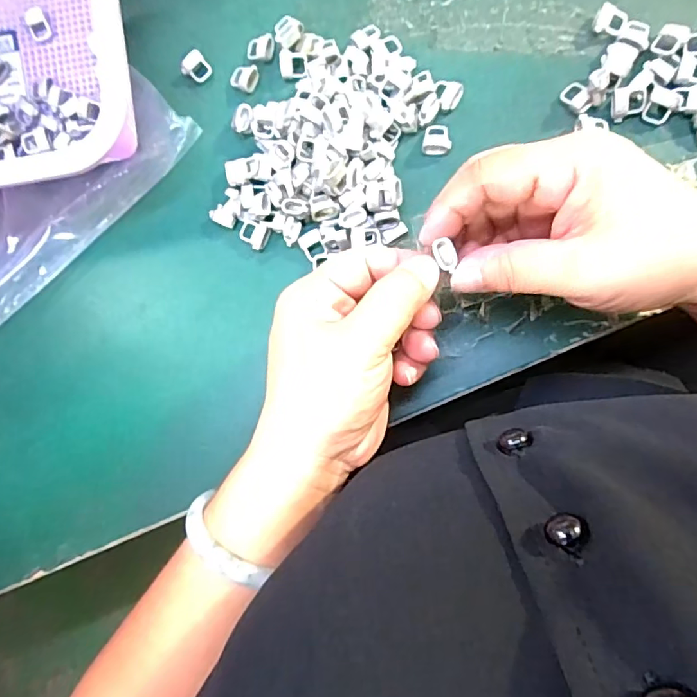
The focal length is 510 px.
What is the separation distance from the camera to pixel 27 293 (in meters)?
0.329

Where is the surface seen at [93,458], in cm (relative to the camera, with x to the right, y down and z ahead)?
(-15.6, 6.7, 31.4)

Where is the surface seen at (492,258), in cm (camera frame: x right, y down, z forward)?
(6.1, -3.8, 21.8)

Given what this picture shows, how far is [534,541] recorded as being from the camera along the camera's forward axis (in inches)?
5.66

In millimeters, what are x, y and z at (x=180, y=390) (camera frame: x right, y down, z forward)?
(-102, 26, 312)

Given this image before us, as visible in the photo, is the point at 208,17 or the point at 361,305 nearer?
the point at 361,305

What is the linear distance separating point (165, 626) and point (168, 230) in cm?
22.2

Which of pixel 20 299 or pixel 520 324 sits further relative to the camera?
pixel 20 299

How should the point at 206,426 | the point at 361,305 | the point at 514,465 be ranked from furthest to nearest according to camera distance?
the point at 206,426
the point at 361,305
the point at 514,465

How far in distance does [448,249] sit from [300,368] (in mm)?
84

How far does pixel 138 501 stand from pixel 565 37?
36.5 centimetres

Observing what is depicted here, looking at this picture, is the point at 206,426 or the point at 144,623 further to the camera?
the point at 206,426

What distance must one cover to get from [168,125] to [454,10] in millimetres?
185

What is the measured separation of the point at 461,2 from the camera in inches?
11.80

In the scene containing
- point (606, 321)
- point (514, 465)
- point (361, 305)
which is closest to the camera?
point (514, 465)

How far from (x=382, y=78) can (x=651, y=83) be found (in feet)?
0.465

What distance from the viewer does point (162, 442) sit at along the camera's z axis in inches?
12.23

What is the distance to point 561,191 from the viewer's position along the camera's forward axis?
19.7 cm

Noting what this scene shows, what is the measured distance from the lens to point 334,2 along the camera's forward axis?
315 millimetres

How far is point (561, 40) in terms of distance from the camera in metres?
0.288

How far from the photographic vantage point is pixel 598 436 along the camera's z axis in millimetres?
167

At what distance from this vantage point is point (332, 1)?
0.315 metres

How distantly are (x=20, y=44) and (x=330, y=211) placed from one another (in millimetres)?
238
